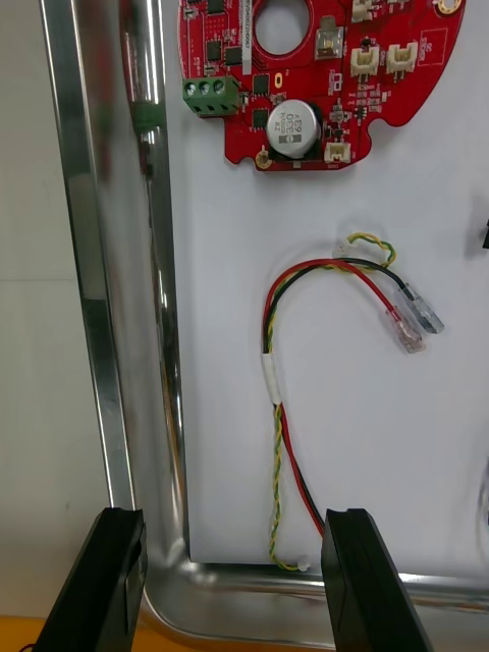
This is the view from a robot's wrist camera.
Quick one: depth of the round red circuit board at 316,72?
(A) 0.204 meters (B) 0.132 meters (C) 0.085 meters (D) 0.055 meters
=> (B) 0.132 meters
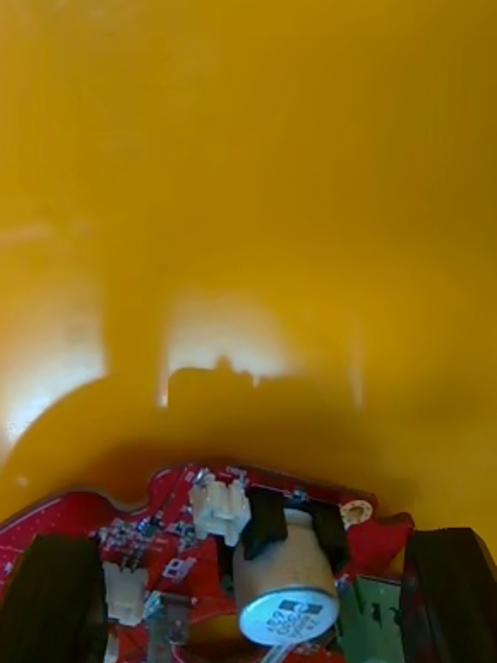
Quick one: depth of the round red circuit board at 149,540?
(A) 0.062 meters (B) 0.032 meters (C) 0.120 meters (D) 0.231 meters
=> (C) 0.120 meters
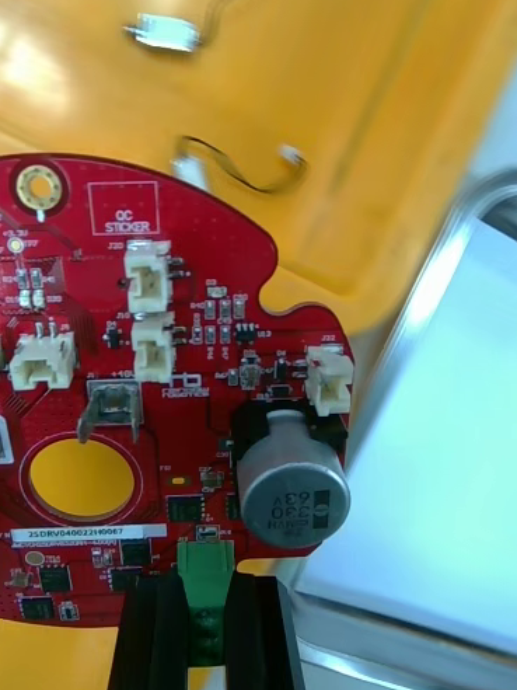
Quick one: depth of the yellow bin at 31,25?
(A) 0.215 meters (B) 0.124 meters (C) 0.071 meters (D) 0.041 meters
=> (A) 0.215 meters
